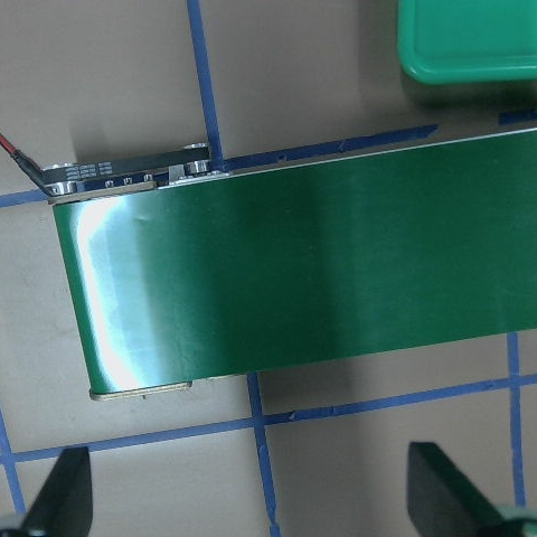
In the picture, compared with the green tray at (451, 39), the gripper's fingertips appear lower.
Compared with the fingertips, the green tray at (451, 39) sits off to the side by 7 inches right.
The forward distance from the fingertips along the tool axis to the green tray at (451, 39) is 11 inches.
